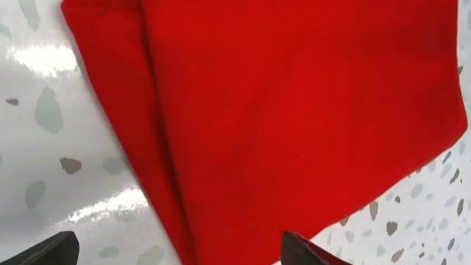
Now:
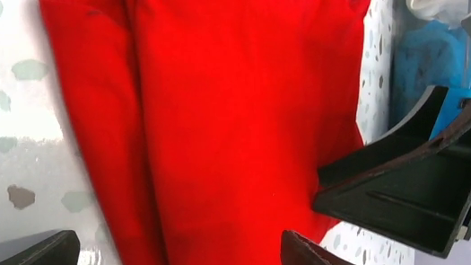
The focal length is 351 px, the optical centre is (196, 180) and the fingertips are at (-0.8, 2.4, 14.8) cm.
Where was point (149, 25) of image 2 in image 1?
[154, 12]
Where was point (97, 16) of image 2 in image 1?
[106, 14]
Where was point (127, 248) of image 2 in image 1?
[158, 202]
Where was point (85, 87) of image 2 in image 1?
[107, 76]
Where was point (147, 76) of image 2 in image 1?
[158, 60]
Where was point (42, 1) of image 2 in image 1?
[64, 10]
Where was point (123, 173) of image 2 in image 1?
[148, 143]
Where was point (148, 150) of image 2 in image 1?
[166, 124]
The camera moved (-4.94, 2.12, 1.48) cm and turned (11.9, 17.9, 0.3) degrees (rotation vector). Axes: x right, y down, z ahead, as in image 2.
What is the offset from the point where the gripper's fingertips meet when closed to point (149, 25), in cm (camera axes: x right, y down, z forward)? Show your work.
In image 1: (154, 12)
Lens distortion: small
Without the rotation = (154, 12) rotated by (-11.9, -17.9, -0.3) degrees = (41, 85)
Disparity in x = 41 - 149 = -108 px
Pixels from centre = 41 - 196 = -155 px
Depth = (focal length × move right - pixels from centre × move ahead) / disparity = (351 × (-4.94) - (-155) × 1.48) / (-108) = (-1733.94 - (-229.4)) / (-108) = -1504.54 / (-108) = 13.9 cm
Right of the camera = (x - centre x) × depth / focal length = (149 - 196) × 13.9 / 351 = -1.9 cm
Down from the camera = (y - centre y) × depth / focal length = (25 - 180) × 13.9 / 351 = -6.1 cm
From the fingertips = (right, down, depth) - fingertips = (-1.9, -6.1, 13.9) - (-0.8, 2.4, 14.8) = (-1.1, -8.5, -0.9) cm
Would the fingertips close on that exact spot? no
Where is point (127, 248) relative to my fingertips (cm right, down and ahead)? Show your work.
In image 1: (158, 202)
Lens distortion: small
Without the rotation = (158, 202) rotated by (-11.9, -17.9, -0.3) degrees = (35, 284)
Disparity in x = 35 - 127 = -92 px
Pixels from centre = 35 - 196 = -161 px
Depth = (focal length × move right - pixels from centre × move ahead) / disparity = (351 × (-4.94) - (-161) × 1.48) / (-92) = (-1733.94 - (-238.28)) / (-92) = -1495.66 / (-92) = 16.3 cm
Right of the camera = (x - centre x) × depth / focal length = (127 - 196) × 16.3 / 351 = -3.2 cm
Down from the camera = (y - centre y) × depth / focal length = (248 - 180) × 16.3 / 351 = 3.2 cm
From the fingertips = (right, down, depth) - fingertips = (-3.2, 3.2, 16.3) - (-0.8, 2.4, 14.8) = (-2.4, 0.8, 1.5) cm
Would the fingertips close on that exact spot? maybe
